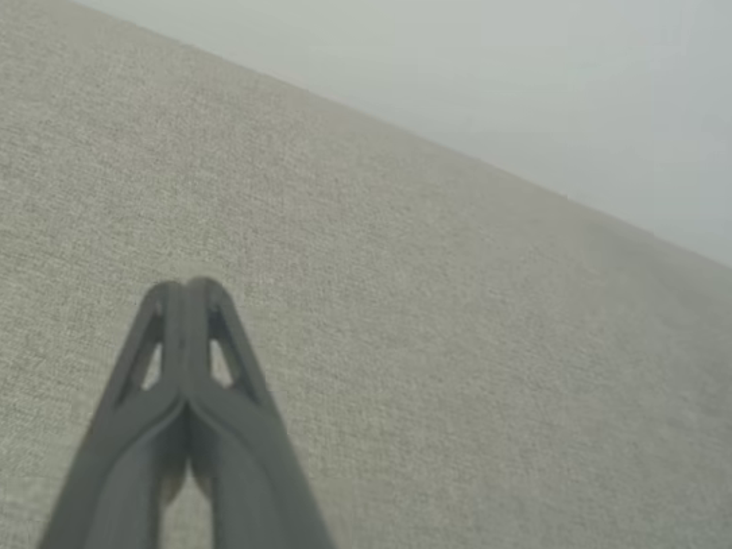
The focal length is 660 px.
How far into the scene is the surface at (402, 360), counting from the camera (cm)? Leave out the unit.
29.2
the depth at the surface at (388, 211) (cm)? Leave out the unit.
38.2
Which is more close to camera, the surface at (337, 255) or the surface at (689, 347)?
surface at (337, 255)
how far away is the surface at (599, 472) from the surface at (531, 385)
[cm] Leave out the unit.
4.4
Depth to the surface at (599, 472), please. [cm] Leave out the unit.
30.8
Measure the straight-line distance from the surface at (337, 255) to the surface at (388, 211). [cm] Leave out the unit.
7.0
Is the surface at (22, 371) at less than 47 centimetres from the camera?
Yes
Compute the depth of the surface at (531, 385) in camera coordinates. [cm] Leave out the unit.
32.7
